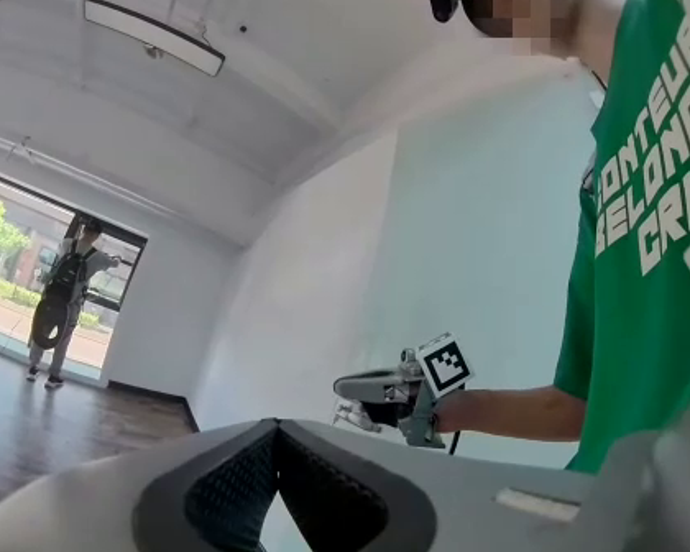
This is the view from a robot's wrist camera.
range point column 342, row 114 to point column 73, row 135 (meters) = 3.0
sensor-to-point column 449, row 360 distance (meters) = 0.4
point column 145, row 401 z distance from camera (meters) = 1.9
point column 66, row 411 vs point column 342, row 114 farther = point column 342, row 114
